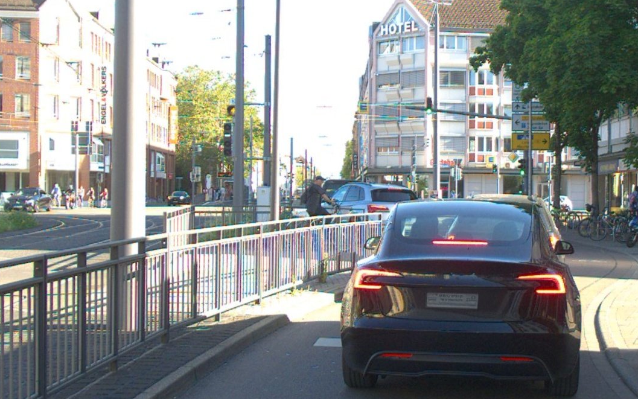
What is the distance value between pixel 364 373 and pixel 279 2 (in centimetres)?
693

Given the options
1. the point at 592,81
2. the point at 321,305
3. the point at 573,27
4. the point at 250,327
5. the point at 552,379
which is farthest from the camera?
the point at 573,27

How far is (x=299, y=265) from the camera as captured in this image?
43.3ft

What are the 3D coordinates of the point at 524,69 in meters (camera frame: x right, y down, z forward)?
(7.42, -4.49, 34.72)

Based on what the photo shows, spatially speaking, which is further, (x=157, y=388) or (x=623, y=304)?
(x=623, y=304)

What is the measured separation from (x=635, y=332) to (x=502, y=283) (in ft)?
14.5

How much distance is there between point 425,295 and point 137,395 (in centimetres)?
208

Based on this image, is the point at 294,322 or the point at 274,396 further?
the point at 294,322

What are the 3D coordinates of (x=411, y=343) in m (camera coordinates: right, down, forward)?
(0.66, 0.97, 6.87)

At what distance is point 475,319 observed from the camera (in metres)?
6.75

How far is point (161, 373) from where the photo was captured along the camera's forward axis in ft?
24.9

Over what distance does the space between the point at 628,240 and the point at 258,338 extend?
23.2 m

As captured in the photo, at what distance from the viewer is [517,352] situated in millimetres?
6769

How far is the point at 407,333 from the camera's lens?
683 cm

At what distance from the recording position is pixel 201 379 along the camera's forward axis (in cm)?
787

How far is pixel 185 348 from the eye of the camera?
28.8 ft

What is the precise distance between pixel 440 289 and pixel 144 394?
84.6 inches

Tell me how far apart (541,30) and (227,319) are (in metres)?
28.6

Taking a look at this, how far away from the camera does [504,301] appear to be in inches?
267

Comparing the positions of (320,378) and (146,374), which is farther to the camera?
(320,378)

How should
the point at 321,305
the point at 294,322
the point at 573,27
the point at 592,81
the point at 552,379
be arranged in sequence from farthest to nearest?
the point at 573,27, the point at 592,81, the point at 321,305, the point at 294,322, the point at 552,379

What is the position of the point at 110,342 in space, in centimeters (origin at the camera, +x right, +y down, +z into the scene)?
(-152, 99, 728)

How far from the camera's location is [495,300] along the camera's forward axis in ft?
22.3
